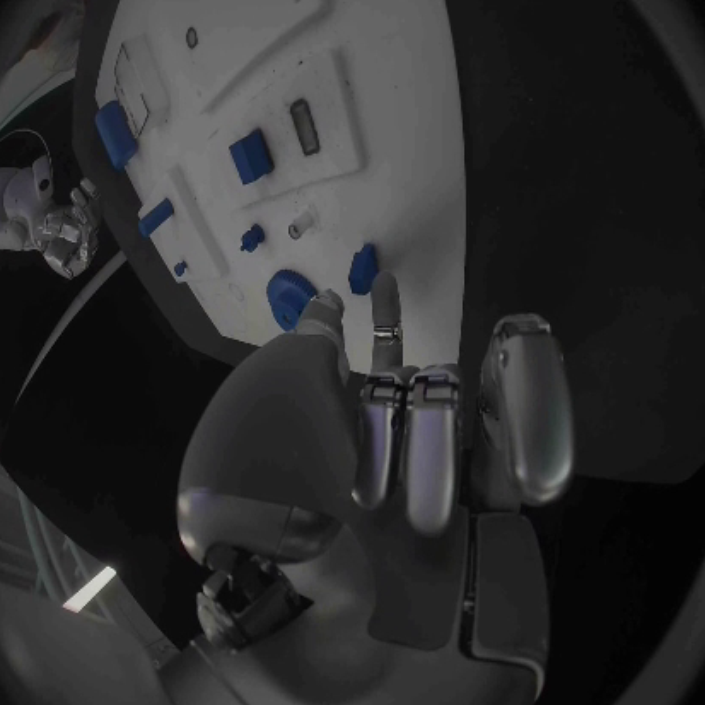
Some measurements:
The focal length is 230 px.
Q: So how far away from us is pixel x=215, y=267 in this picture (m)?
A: 0.219 metres
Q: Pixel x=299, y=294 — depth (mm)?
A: 192 millimetres
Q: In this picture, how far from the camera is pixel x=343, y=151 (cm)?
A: 10.1 centimetres
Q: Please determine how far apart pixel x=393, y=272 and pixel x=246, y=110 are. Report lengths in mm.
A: 125 millimetres
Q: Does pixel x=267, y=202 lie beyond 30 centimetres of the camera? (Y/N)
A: N
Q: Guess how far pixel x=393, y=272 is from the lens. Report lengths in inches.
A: 5.9 inches
